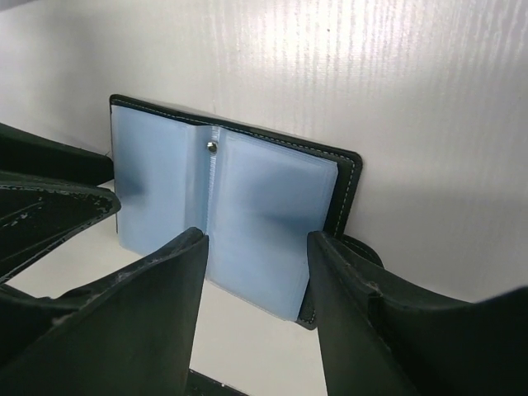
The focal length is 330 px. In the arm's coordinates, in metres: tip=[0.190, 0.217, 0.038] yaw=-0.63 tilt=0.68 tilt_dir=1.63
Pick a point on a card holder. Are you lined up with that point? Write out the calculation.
Card holder: at (257, 190)
Spot straight below the gripper: (278, 216)
Error right in the image: about -0.012 m
Error up in the image: about 0.012 m
Image right, in the arm's axes = (cos(yaw), sin(yaw)) = (cos(-0.63), sin(-0.63)) = (0.808, -0.589)
Image up, in the arm's axes = (-sin(yaw), cos(yaw)) = (0.589, 0.808)
Move = error right * image right + error up * image up = -0.012 * (0.808, -0.589) + 0.012 * (0.589, 0.808) = (-0.003, 0.017) m
New position = tip + move = (0.190, 0.217) + (-0.003, 0.017) = (0.187, 0.234) m
Distance to move = sqrt((-0.003)^2 + 0.017^2) = 0.017 m
Lined up (within 0.02 m)? 0.017 < 0.02, so yes
